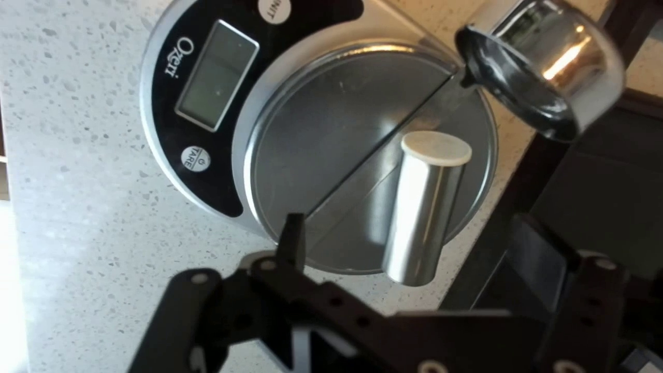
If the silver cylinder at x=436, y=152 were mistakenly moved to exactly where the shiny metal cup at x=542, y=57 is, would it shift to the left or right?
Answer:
Right.
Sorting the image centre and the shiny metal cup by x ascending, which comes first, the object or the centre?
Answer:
The centre.
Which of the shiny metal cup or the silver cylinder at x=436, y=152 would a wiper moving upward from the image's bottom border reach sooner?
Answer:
The silver cylinder.
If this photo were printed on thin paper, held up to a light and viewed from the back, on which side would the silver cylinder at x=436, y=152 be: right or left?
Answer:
Left.
